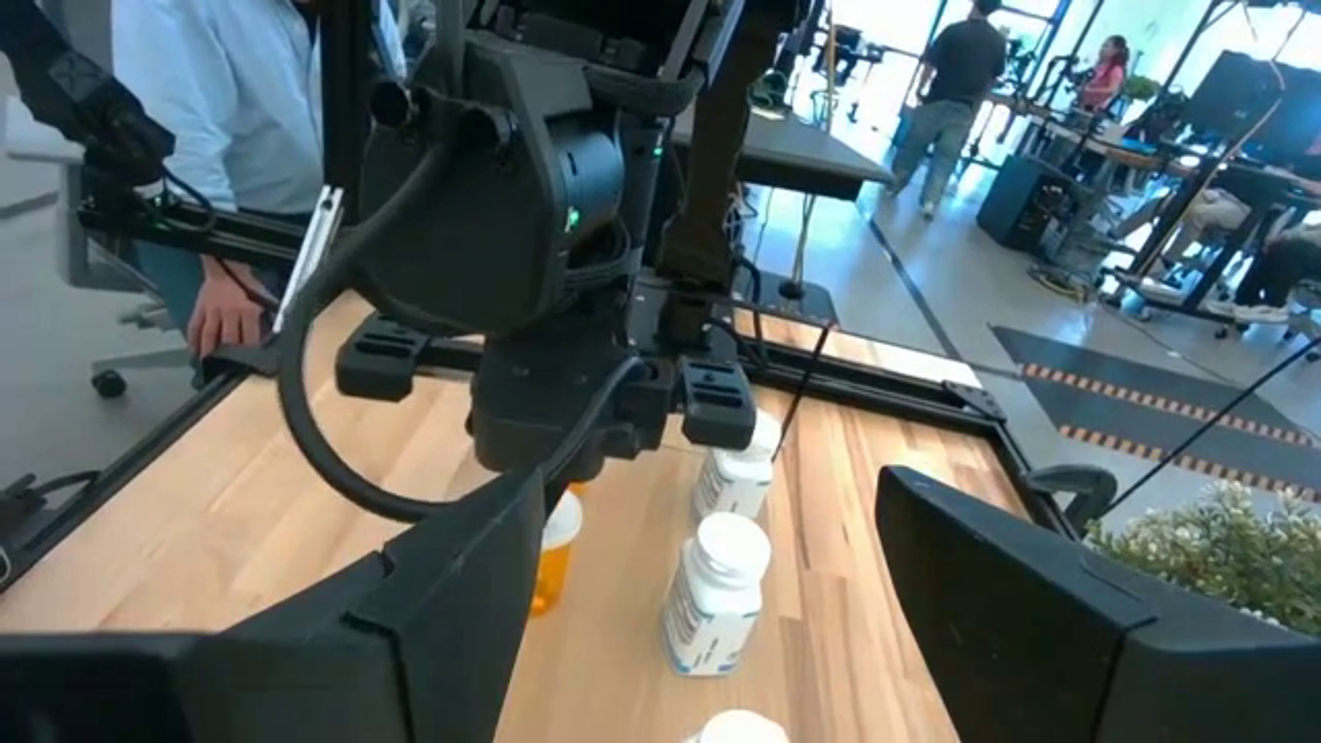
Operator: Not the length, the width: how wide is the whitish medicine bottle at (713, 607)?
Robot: 4.9 centimetres
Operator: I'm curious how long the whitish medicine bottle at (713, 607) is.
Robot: 9.3 centimetres
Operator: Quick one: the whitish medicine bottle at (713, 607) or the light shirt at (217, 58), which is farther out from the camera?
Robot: the light shirt
